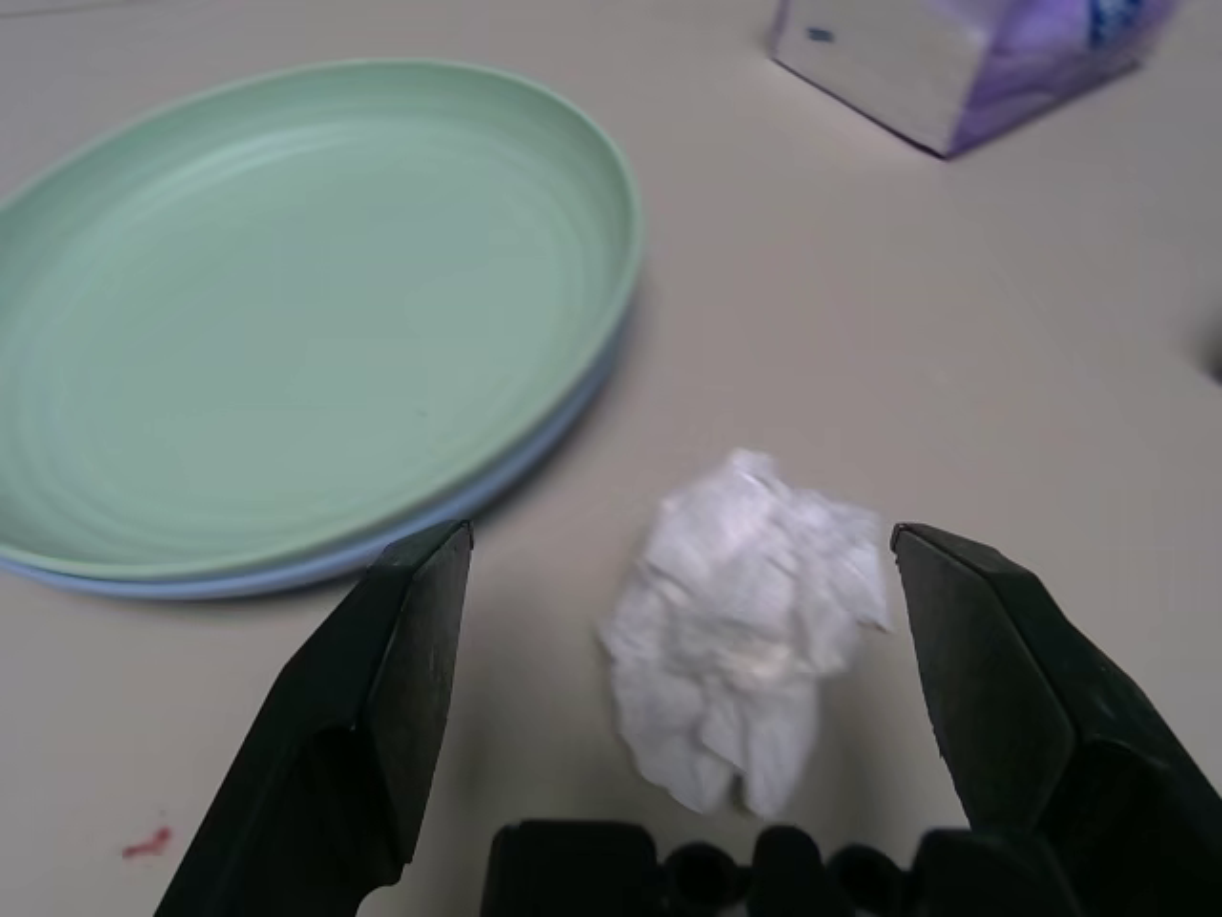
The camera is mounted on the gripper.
**Is the crumpled tissue at <755, 639>'s width under 0.02m?**
no

**How big is the crumpled tissue at <755, 639> along its longest side?**
about 0.068m

**I'd like the distance from the camera to the stacked plates at <289, 344>.**
about 0.207m

